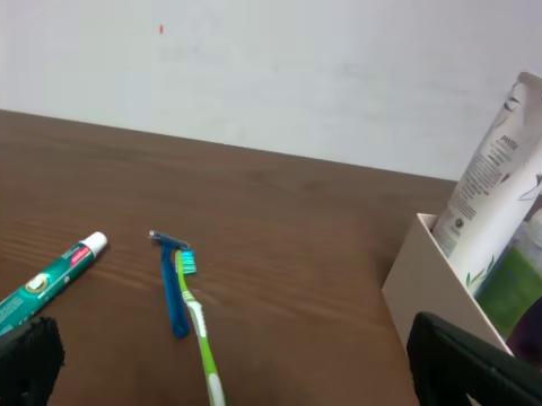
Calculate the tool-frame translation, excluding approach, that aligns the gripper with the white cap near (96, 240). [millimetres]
Left 122mm, down 112mm
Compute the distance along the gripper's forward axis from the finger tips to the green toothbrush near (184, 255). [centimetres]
22.8cm
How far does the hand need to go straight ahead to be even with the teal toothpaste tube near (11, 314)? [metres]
0.139m
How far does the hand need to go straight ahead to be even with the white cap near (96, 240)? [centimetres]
22.4cm
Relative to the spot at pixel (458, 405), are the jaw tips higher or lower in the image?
Higher
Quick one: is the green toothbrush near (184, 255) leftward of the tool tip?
Yep
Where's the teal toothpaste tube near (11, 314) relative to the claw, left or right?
Left
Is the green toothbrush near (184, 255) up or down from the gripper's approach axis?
Down
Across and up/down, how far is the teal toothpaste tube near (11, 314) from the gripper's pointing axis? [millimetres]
Left 161mm, down 124mm
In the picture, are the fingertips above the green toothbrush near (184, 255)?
Nope
